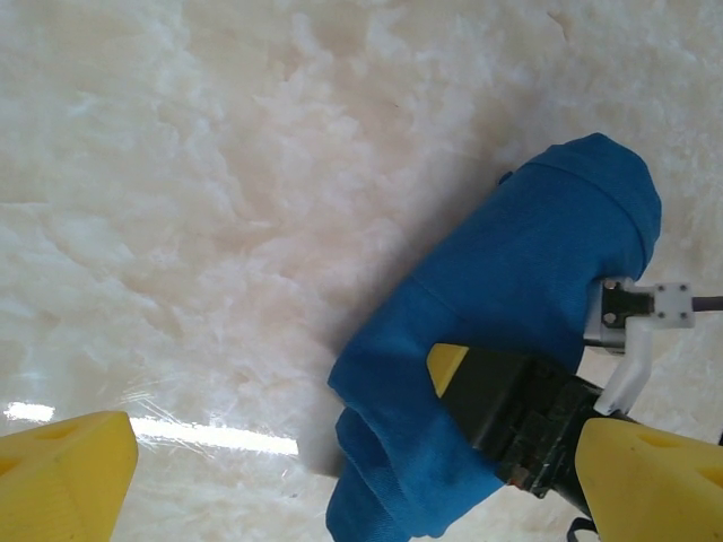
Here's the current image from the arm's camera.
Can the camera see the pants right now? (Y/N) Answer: Y
